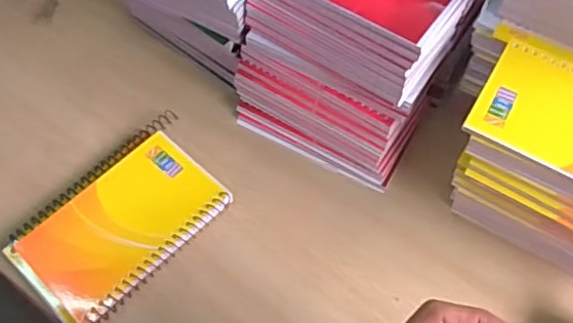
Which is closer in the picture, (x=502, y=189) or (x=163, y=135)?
(x=502, y=189)

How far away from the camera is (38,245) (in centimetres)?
42.2

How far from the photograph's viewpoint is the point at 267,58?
449 mm

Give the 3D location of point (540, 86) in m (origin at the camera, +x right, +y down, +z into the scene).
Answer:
(0.162, -0.048, 0.382)

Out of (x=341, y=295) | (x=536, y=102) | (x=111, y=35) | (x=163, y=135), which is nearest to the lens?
(x=536, y=102)

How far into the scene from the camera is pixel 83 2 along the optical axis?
560mm

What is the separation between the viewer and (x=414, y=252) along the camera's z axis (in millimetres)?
432

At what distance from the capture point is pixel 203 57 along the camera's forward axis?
49.0 centimetres

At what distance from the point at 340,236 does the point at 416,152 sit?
0.094m

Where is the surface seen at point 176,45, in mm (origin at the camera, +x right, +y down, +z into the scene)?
(-94, -100, 511)

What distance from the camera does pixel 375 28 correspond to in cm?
38.0

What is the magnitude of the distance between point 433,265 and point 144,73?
0.940 ft

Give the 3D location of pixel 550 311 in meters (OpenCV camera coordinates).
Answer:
(0.177, 0.100, 0.412)

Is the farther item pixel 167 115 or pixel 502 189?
pixel 167 115

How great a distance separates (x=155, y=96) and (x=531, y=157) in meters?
0.301

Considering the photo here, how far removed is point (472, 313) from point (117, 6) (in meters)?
0.420

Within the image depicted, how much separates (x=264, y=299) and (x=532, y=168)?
192 millimetres

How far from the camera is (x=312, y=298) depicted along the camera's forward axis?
1.363ft

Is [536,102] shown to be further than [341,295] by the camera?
No

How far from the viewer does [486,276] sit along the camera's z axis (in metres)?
0.424

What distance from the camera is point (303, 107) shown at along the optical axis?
450 millimetres

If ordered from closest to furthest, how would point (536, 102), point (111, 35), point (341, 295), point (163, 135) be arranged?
point (536, 102) < point (341, 295) < point (163, 135) < point (111, 35)

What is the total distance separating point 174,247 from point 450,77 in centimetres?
25.7
